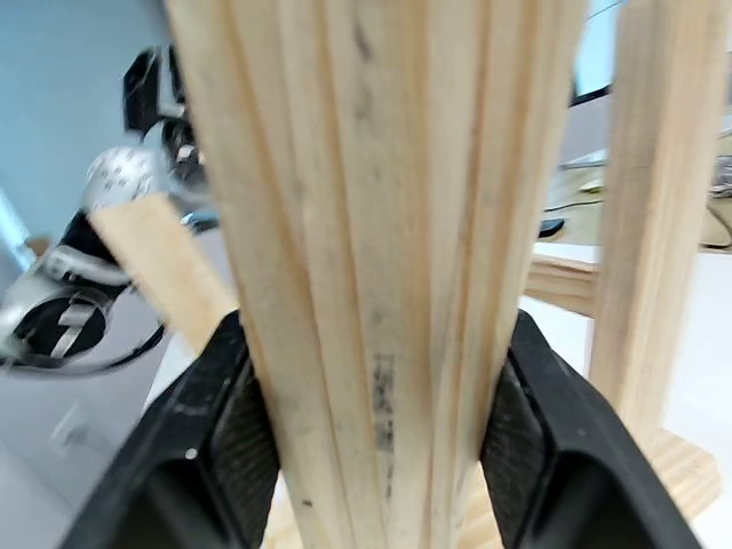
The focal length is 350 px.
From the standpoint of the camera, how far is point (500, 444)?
64mm

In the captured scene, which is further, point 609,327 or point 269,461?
point 609,327

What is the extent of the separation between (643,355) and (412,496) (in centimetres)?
10.1

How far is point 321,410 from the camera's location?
0.210ft

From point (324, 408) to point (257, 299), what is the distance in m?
0.024

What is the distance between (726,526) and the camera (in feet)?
0.527

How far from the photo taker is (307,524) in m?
0.082

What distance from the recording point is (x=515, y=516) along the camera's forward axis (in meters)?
0.060

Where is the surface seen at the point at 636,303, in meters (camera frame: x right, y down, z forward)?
(0.086, 0.005, 0.112)

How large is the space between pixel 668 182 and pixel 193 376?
0.422 ft

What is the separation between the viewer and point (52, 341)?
28.5cm

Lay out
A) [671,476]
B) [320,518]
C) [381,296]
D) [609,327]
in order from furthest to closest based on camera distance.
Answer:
[671,476]
[609,327]
[320,518]
[381,296]

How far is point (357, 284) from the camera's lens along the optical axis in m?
0.054

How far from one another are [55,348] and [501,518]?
362 millimetres

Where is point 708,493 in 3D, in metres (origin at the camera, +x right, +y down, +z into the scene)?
(0.174, 0.107, 0.175)

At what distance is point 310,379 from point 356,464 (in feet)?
0.075

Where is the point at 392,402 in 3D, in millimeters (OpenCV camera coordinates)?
(4, 20, 62)

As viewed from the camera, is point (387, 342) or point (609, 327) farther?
point (609, 327)

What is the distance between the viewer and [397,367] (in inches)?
2.32

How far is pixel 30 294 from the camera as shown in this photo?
0.278 m

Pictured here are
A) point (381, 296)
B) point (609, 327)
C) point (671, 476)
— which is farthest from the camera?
point (671, 476)

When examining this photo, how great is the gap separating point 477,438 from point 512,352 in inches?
0.80

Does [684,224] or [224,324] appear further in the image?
[684,224]
